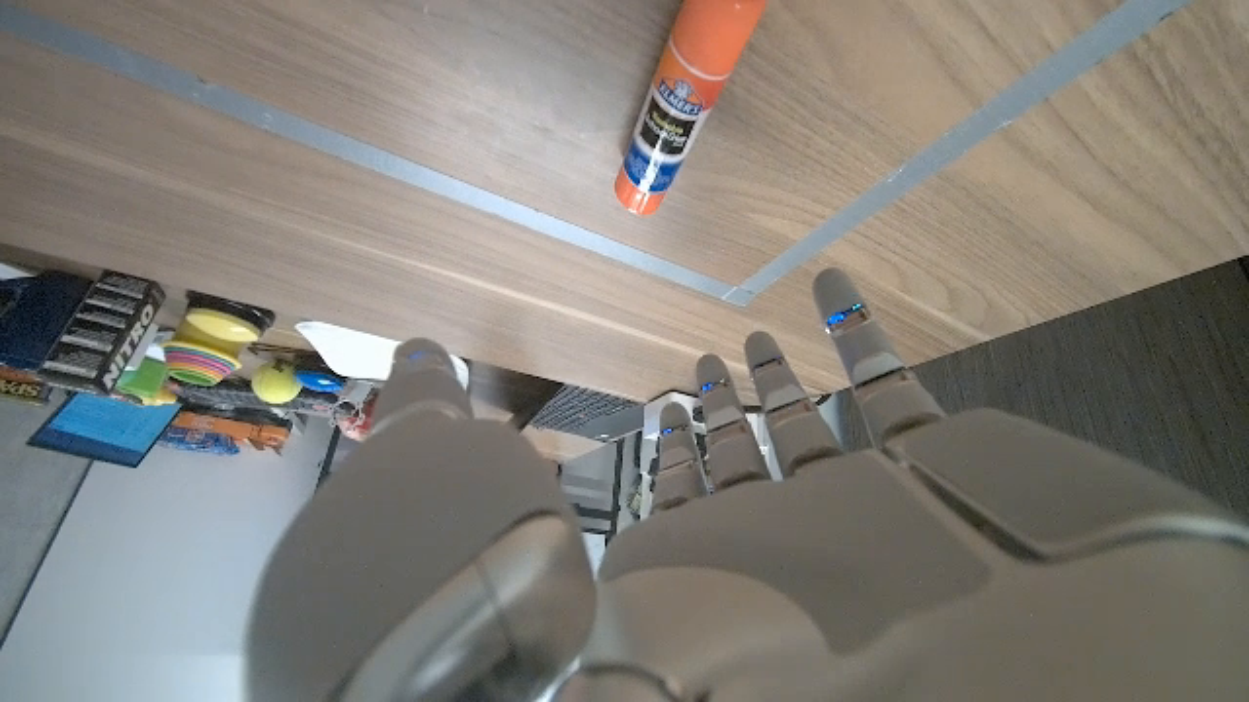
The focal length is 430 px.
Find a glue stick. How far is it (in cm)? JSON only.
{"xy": [687, 102], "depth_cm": 17.6}
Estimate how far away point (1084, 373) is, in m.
1.16
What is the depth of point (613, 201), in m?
0.27
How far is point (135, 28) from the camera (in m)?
0.19
